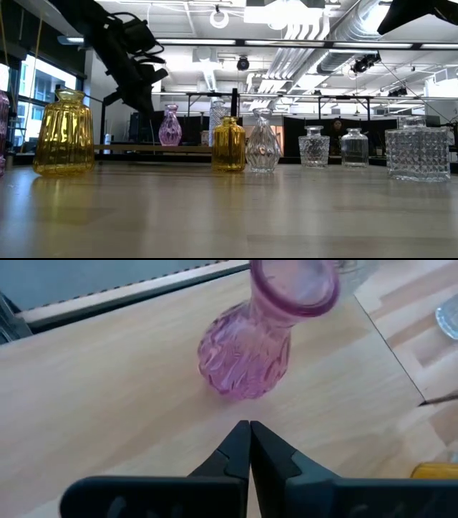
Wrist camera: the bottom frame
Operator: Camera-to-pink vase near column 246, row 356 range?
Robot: 13.3 cm.
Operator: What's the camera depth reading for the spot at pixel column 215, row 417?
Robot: 17.8 cm.
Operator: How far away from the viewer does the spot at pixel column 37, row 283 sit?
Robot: 108.2 cm.
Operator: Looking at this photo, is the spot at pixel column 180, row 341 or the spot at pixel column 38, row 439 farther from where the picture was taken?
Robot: The spot at pixel column 180, row 341.
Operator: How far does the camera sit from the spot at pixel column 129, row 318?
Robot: 18.3 cm.
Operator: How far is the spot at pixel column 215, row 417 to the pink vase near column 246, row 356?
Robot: 6.3 cm.
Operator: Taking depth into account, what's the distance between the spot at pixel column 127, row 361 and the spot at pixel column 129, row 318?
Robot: 3.6 cm.
